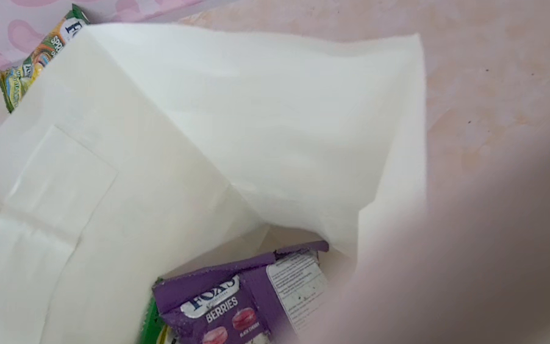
Question: What's the depth to pixel x=119, y=229? A rough figure will do. Spell it out.
Answer: Nineteen centimetres

Question: What's farther from the viewpoint: pixel x=84, y=166 or pixel x=508, y=194?
Answer: Pixel x=508, y=194

Question: Seen from the camera, which is farther off, pixel x=503, y=72 or pixel x=132, y=43?
Answer: Pixel x=503, y=72

Question: Along the viewing direction, how far away is pixel x=49, y=274? A rough figure will do. Spell it out.
Answer: Sixteen centimetres

Question: In this picture, how far from the camera is pixel x=25, y=257? A rough figure will do. Spell it out.
Answer: Fifteen centimetres

Question: how far away is pixel x=508, y=194 from pixel x=25, y=257
A rough figure will do. Spell it out.
Answer: Thirty-four centimetres

